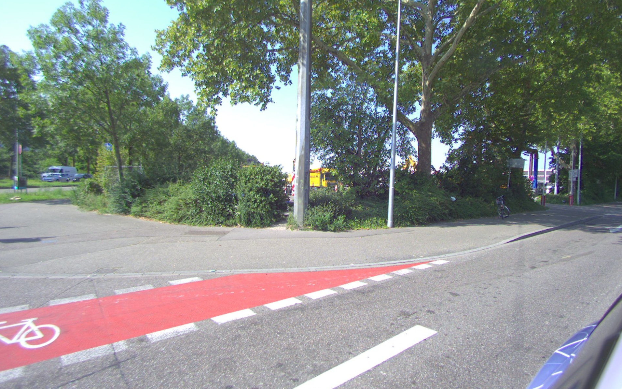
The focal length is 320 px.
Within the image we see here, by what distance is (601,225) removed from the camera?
1486cm

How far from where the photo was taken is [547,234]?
38.1ft

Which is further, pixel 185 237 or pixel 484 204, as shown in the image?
pixel 484 204

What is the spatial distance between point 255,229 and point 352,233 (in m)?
2.94

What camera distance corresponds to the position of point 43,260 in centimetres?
627

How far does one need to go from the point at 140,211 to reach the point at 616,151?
1816 inches

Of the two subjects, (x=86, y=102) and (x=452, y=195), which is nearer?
(x=86, y=102)

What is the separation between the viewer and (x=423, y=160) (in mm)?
15058

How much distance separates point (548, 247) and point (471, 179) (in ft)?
30.6

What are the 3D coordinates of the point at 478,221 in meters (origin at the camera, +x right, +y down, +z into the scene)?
(6.97, 1.08, 13.57)

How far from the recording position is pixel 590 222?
16969 millimetres

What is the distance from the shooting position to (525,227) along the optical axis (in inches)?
477

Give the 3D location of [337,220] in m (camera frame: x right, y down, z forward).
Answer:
(0.86, 0.81, 10.45)

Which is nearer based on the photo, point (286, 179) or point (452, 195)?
point (286, 179)

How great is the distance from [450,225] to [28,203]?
68.1 ft

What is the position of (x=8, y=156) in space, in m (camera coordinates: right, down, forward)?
(-46.45, -5.56, 48.95)

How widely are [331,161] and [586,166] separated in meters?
38.8

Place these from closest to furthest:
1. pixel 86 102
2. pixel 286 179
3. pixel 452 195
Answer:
pixel 286 179, pixel 86 102, pixel 452 195

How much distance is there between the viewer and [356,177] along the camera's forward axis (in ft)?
42.2

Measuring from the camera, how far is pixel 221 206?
10630mm

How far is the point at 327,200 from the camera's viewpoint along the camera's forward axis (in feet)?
35.6

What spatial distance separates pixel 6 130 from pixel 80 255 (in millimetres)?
16165

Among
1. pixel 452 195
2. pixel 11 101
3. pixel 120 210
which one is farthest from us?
pixel 11 101
